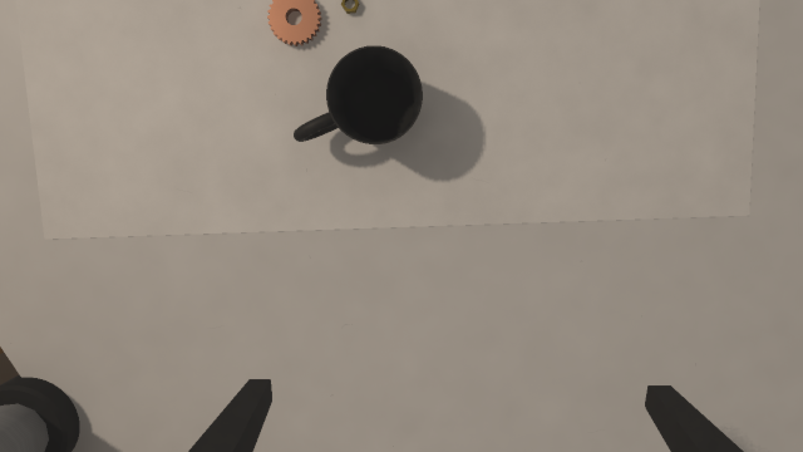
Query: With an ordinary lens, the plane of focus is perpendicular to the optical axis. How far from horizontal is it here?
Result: 7°
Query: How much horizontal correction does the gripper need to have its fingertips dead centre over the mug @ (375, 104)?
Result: 0.108 meters
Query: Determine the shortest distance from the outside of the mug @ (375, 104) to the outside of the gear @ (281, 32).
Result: 0.045 meters
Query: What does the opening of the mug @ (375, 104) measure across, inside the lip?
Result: 0.068 meters
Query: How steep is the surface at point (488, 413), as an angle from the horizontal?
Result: 0°
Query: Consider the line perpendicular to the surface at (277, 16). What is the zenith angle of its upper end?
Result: 0°
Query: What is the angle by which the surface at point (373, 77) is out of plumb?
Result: 89°
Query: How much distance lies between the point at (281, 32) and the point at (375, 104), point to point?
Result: 0.097 meters
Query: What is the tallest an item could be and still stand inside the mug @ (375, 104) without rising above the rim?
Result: 0.063 meters
